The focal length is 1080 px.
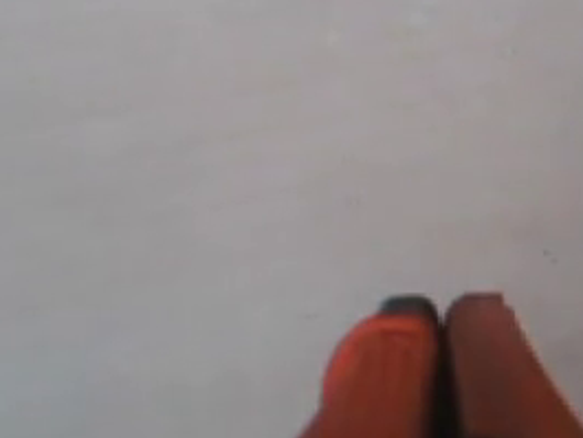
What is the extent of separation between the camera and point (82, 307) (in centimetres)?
22.2

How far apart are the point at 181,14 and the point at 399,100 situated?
0.050 metres

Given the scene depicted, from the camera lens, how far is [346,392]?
0.095 metres

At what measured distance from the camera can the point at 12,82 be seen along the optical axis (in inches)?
8.83

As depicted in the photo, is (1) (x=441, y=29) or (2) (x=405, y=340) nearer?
(2) (x=405, y=340)

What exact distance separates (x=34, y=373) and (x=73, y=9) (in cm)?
7.2

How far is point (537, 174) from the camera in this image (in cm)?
23.6

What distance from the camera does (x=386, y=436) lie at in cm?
8.8

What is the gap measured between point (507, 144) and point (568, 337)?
44 mm

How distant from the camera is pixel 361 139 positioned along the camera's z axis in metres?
0.232

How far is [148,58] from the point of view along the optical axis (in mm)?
228

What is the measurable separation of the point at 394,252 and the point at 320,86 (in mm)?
39

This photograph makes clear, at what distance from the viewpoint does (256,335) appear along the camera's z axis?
8.89 inches

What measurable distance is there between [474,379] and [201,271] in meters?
0.133

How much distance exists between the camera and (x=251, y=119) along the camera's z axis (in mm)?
229

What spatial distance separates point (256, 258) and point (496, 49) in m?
0.070

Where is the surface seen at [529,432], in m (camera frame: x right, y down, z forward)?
(0.019, 0.017, 0.088)

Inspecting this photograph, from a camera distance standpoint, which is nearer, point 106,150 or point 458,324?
point 458,324

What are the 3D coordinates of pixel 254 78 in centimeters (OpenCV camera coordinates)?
(-0.8, -3.0, 23.0)

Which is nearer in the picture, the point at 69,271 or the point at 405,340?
the point at 405,340

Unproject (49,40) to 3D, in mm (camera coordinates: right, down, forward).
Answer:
(-49, -36, 226)
